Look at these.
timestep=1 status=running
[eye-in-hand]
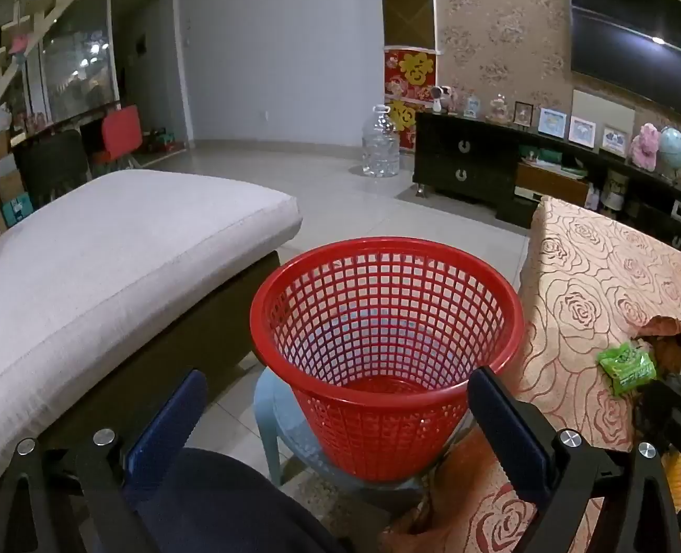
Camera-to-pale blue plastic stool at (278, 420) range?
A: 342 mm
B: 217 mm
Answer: A: 342 mm
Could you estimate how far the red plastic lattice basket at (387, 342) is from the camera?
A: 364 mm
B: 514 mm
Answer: A: 364 mm
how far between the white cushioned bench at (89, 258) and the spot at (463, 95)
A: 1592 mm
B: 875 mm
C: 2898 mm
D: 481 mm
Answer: A: 1592 mm
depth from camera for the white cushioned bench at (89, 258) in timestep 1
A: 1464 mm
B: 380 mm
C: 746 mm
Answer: B: 380 mm
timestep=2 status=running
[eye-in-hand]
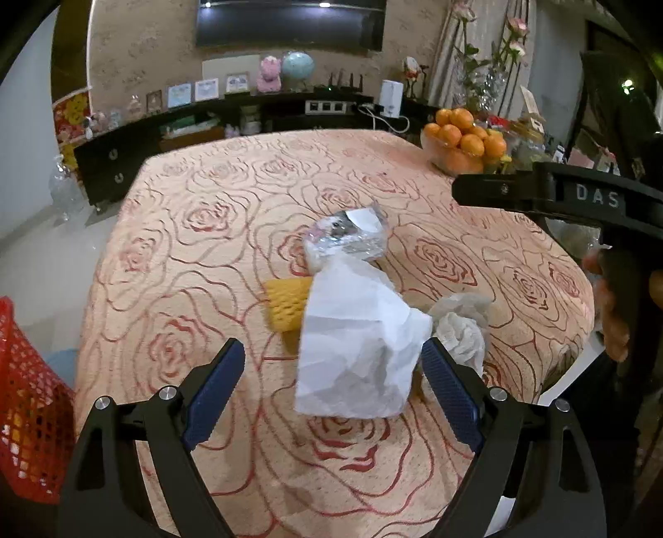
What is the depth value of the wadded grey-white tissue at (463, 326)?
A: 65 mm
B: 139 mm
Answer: B: 139 mm
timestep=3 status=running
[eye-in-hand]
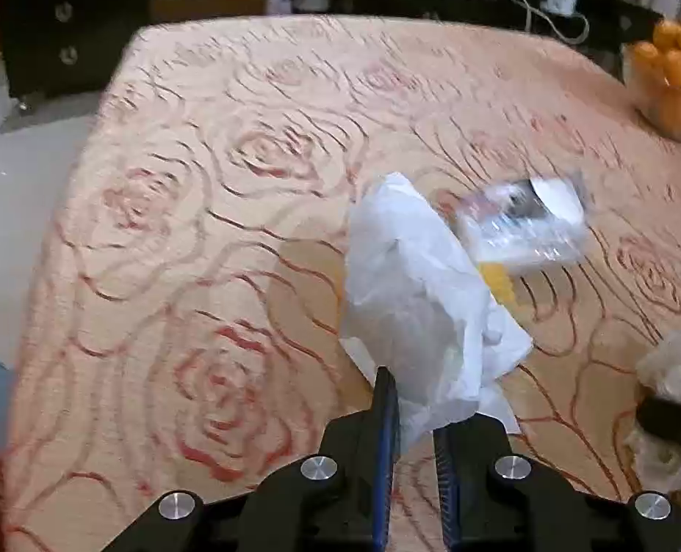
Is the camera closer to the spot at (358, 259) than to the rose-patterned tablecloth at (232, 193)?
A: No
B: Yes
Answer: B: Yes
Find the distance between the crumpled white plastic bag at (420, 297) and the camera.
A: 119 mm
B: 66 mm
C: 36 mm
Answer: A: 119 mm
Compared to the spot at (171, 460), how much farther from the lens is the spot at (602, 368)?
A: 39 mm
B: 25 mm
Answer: A: 39 mm
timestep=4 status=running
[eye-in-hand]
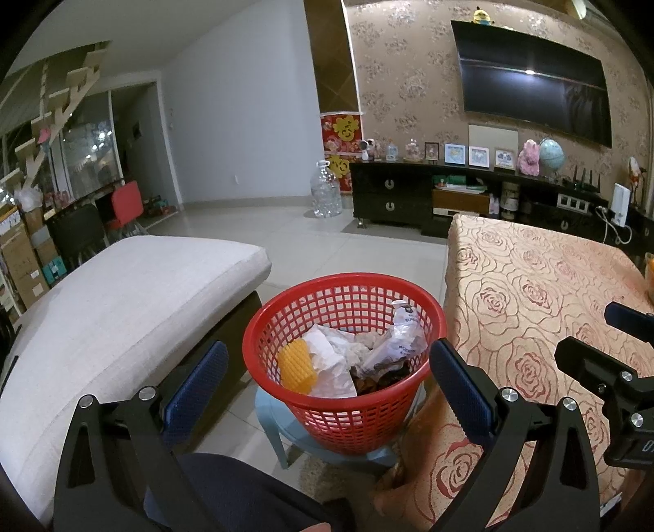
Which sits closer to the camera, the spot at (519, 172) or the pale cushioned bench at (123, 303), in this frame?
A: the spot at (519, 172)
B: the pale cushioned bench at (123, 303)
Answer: B: the pale cushioned bench at (123, 303)
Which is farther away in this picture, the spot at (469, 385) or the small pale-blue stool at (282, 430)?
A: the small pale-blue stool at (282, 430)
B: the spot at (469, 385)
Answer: A: the small pale-blue stool at (282, 430)
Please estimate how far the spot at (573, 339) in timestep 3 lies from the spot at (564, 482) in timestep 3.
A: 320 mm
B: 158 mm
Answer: B: 158 mm
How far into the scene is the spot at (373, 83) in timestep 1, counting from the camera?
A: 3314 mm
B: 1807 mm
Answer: B: 1807 mm
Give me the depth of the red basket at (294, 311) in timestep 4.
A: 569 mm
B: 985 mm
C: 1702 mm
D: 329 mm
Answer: D: 329 mm
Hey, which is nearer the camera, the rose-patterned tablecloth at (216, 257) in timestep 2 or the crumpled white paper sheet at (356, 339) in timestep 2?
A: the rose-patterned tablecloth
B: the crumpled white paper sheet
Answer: B: the crumpled white paper sheet
